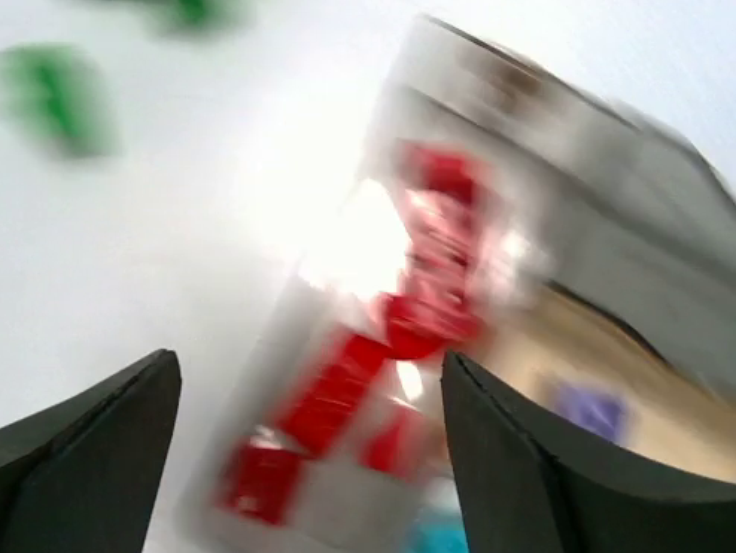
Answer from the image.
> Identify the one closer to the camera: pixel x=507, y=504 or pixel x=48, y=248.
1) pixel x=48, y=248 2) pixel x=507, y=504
2
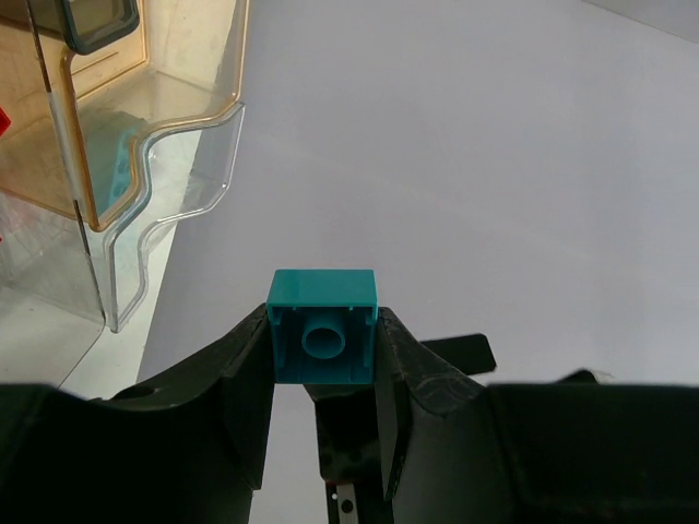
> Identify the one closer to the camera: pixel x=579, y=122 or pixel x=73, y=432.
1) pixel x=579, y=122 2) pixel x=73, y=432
2
